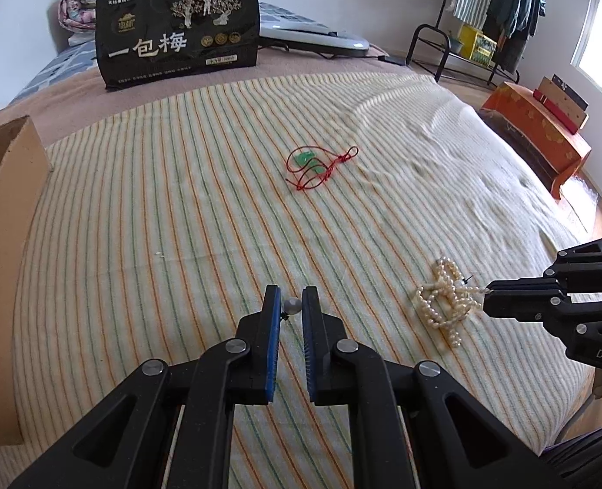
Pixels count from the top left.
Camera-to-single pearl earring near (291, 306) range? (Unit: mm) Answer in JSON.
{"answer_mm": 128}
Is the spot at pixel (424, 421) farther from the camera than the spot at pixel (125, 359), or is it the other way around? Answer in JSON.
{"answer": "spot at pixel (125, 359)"}
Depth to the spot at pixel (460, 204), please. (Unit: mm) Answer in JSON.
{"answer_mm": 218}
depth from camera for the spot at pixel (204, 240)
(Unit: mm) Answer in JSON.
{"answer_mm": 157}
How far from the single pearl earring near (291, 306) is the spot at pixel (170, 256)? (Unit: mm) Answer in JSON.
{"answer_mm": 79}
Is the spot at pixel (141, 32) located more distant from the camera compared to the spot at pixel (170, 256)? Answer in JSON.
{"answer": true}
